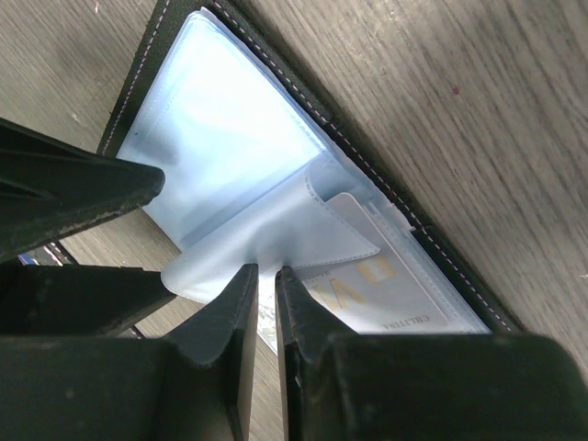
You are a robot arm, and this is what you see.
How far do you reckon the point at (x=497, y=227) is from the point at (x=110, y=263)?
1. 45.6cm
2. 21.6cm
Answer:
2
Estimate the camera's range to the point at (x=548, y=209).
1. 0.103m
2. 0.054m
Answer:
1
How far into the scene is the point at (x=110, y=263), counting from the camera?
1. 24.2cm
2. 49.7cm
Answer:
1
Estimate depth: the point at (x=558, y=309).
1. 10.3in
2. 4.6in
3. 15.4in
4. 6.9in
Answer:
2
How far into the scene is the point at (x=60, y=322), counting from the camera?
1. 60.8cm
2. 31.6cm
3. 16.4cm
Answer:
3
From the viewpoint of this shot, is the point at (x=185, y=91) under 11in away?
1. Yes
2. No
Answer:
1
